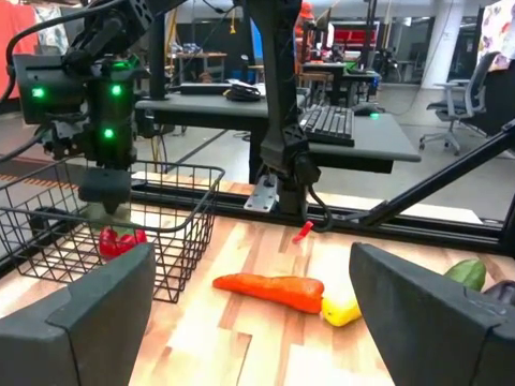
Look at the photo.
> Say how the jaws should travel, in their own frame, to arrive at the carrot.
Right by 0.078 meters, down by 0.199 meters, forward by 0.263 meters
